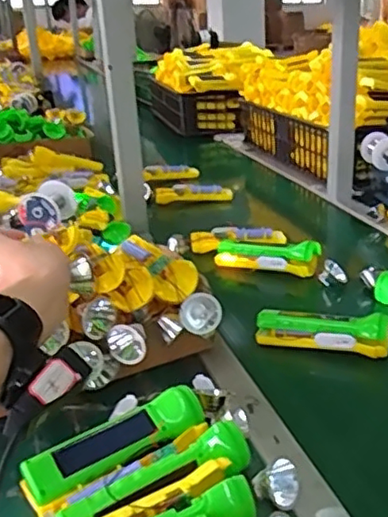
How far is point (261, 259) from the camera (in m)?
0.956
